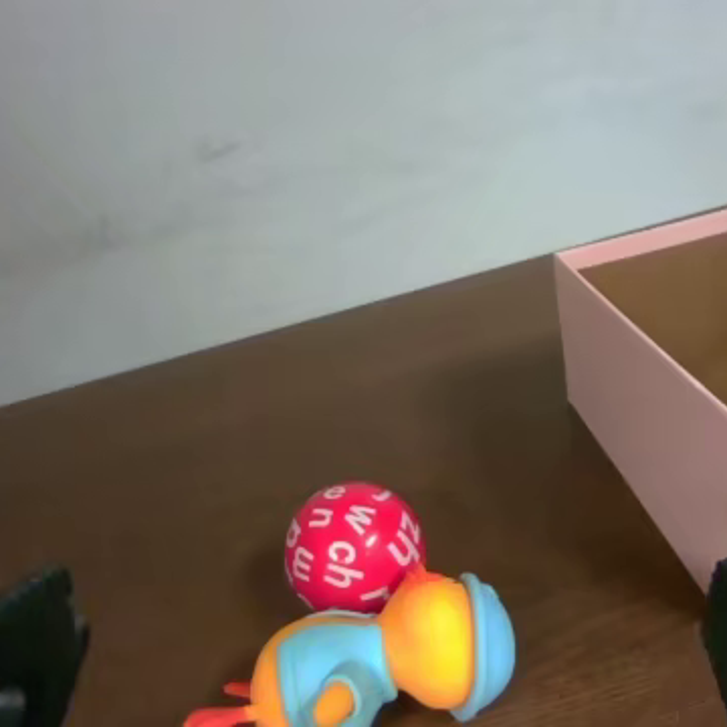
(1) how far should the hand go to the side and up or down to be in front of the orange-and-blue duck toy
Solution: right 1.2cm and down 13.1cm
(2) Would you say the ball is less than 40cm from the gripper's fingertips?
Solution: yes
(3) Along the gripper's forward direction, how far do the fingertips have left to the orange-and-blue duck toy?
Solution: 10.3cm
